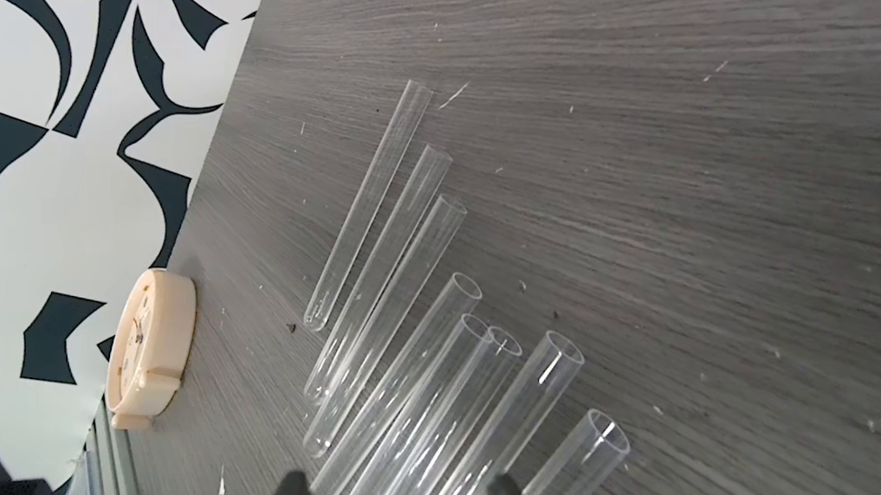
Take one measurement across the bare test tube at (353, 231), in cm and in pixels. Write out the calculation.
Real size ≈ 16.1 cm
Opposite edges: (308, 328), (421, 85)
Size in the image = √((421 − 308)² + (328 − 85)²) = 268 px
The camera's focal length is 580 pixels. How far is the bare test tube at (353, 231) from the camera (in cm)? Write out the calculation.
Distance = focal length × real size ÷ size in the image = 580 × 16.1 ÷ 268 = 34.8 cm
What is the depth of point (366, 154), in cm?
38.4
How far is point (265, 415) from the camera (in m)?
0.388
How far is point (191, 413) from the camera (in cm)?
49.3
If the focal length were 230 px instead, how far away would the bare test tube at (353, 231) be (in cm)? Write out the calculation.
Distance = focal length × real size ÷ size in the image = 230 × 16.1 ÷ 268 = 13.8 cm
